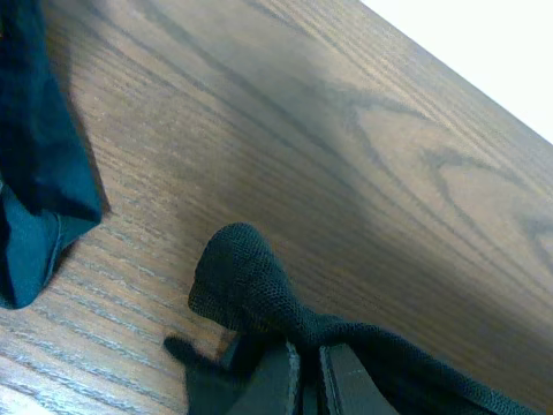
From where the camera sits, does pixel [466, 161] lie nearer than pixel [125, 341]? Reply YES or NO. NO
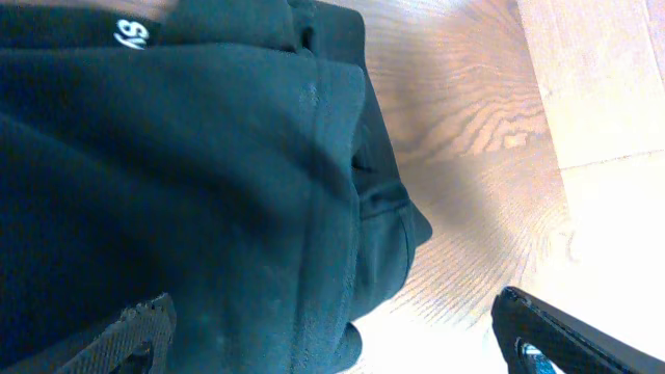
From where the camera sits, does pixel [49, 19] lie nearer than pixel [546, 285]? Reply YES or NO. YES
